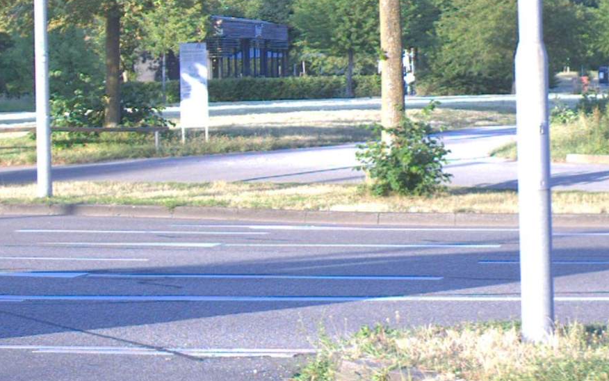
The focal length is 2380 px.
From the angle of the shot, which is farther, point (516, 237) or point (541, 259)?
point (516, 237)

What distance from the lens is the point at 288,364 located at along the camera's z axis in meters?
12.9

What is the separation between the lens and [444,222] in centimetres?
2817

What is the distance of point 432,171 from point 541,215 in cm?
299

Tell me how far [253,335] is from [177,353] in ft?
3.62

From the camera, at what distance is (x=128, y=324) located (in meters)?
15.7

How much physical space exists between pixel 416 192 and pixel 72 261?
9367mm

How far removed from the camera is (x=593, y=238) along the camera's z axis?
24.9m

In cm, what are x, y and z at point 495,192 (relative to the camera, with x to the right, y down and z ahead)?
(260, 3, 3262)

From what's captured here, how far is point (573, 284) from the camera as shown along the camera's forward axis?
62.1 ft

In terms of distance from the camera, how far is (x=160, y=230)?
27.1 metres

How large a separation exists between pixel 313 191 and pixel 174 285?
14639mm

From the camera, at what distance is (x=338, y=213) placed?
29.1m

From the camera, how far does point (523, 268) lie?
2081 cm

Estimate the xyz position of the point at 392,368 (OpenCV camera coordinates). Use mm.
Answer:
(428, 856, 11621)

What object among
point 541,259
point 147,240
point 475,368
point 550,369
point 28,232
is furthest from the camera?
point 28,232

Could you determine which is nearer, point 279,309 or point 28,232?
point 279,309

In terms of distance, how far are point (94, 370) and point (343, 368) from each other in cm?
153

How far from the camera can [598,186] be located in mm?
32782

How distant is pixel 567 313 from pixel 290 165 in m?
23.6

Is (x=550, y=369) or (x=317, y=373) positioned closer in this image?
(x=550, y=369)

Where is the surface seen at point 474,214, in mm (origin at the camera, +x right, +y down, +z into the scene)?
(2001, 281, 28112)

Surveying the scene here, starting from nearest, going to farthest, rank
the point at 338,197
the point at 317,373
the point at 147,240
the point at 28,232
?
the point at 317,373
the point at 147,240
the point at 28,232
the point at 338,197
